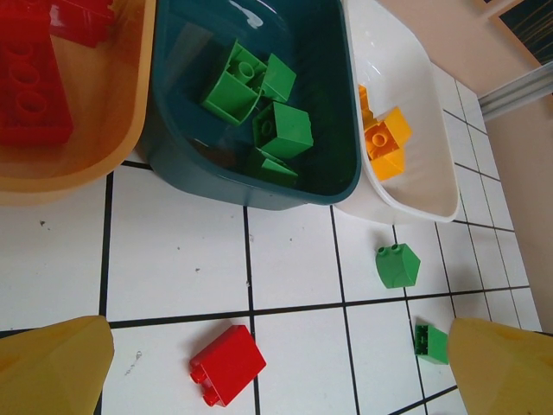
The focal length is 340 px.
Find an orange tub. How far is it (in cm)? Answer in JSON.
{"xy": [106, 78], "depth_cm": 21.8}
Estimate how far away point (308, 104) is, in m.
0.323
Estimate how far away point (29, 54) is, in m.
0.178
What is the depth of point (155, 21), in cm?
18.5
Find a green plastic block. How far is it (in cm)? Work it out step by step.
Pixel: (398, 264)
Endpoints: (376, 268), (419, 263)
Span in the image = sqrt((419 - 376)^2 + (268 - 263)^2) = 43 px
Physical span ≈ 4.2 cm
Depth = focal length * physical span / span in the image = 340 * 4.2 / 43 = 33.2 cm
